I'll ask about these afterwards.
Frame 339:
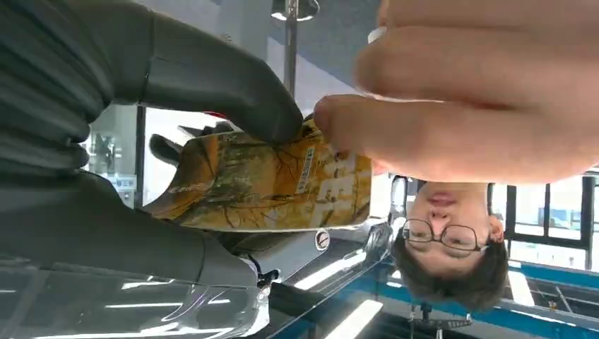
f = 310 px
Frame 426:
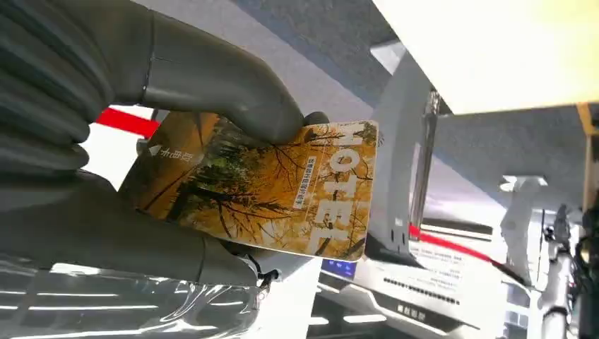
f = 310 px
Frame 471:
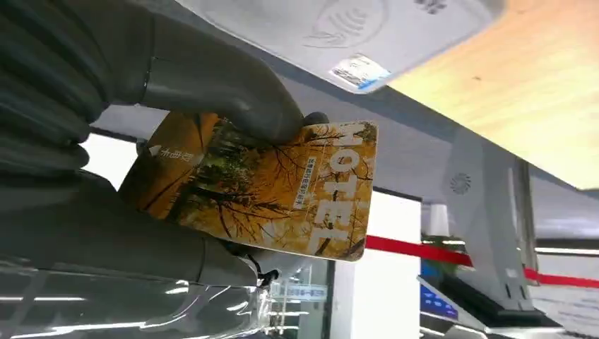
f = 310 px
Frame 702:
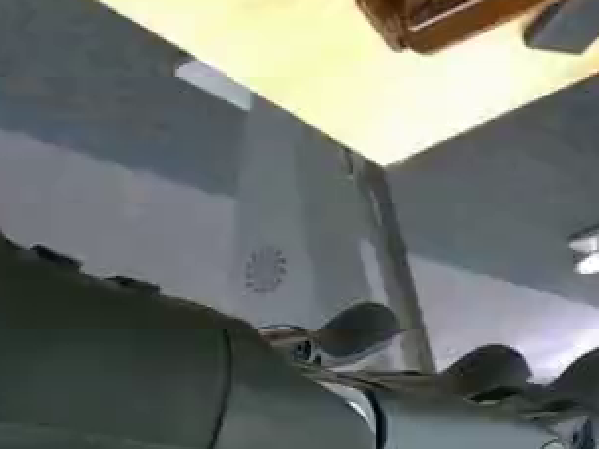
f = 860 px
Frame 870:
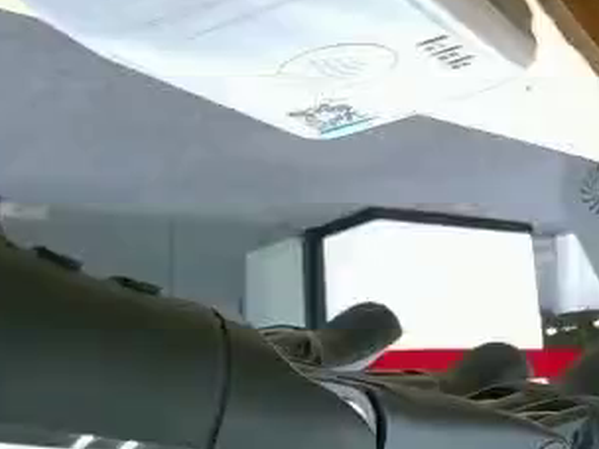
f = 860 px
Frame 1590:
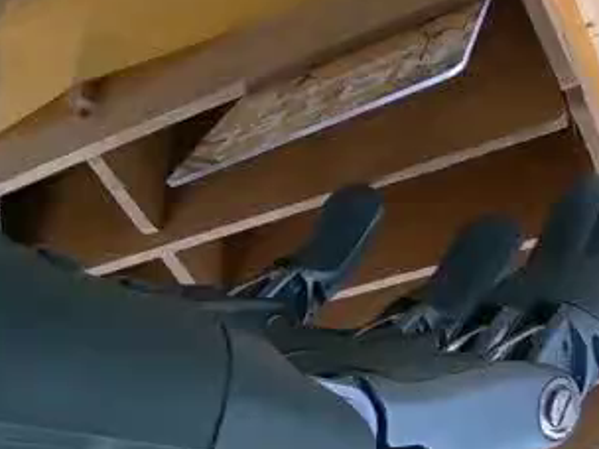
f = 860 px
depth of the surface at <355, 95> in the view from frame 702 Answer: 62cm.
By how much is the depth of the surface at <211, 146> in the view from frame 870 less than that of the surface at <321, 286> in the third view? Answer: 83cm.
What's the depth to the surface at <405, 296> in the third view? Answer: 344cm.
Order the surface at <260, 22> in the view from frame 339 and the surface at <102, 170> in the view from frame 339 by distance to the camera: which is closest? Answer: The surface at <260, 22> in the view from frame 339.
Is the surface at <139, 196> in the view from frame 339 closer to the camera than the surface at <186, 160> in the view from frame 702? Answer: No.
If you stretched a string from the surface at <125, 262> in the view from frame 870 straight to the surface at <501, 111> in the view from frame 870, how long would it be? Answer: 330cm.
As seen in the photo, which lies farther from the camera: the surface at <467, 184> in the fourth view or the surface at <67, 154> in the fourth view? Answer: The surface at <467, 184> in the fourth view.
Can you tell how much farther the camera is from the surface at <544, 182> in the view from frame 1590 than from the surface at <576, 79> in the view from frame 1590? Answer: 6cm.
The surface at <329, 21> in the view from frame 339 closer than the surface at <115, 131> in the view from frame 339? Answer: Yes.
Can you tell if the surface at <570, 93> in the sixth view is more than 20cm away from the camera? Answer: No.
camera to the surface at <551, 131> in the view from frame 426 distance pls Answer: 206cm.
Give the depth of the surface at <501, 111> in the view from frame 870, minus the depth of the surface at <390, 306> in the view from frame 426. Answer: -649cm.
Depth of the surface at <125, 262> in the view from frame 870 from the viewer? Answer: 356cm.
